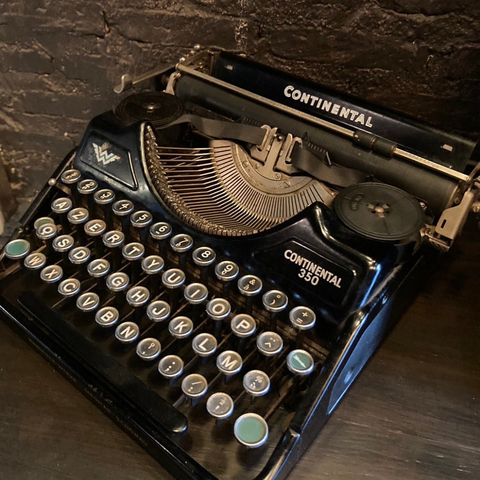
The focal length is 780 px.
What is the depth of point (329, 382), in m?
0.404
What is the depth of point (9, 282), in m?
0.512
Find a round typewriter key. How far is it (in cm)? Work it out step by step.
Position in the image: (251, 430)
Endpoints: (238, 417), (263, 443)
Span in the image = sqrt((263 - 238)^2 + (443 - 417)^2) = 36 px
Physical span ≈ 1.8 cm
Distance from the camera = focal length * physical span / span in the image = 780 * 1.8 / 36 = 39.0 cm
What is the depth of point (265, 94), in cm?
51.9
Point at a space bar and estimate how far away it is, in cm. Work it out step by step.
Position in the image: (106, 366)
Endpoints: (19, 294), (184, 430)
Span in the image = sqrt((184 - 19)^2 + (430 - 294)^2) = 214 px
Physical span ≈ 12.0 cm
Distance from the camera = focal length * physical span / span in the image = 780 * 12.0 / 214 = 43.7 cm
